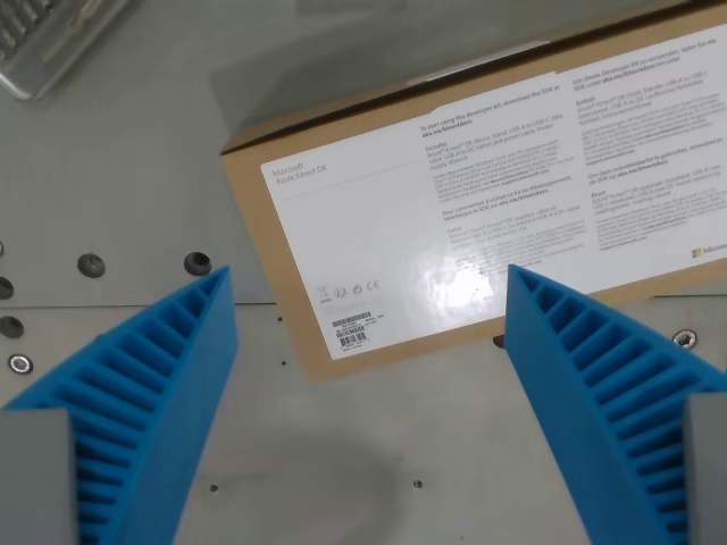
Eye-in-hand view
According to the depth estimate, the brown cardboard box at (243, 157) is 14 inches from the camera.
